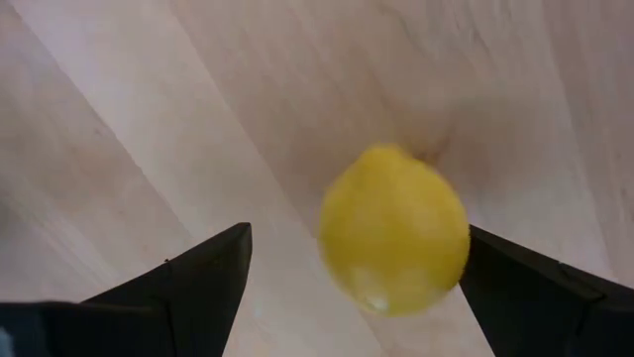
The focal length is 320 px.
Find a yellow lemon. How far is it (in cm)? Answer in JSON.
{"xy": [394, 226], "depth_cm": 8.3}
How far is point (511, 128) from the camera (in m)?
0.103
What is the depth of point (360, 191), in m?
0.091
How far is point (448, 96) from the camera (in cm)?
10.1
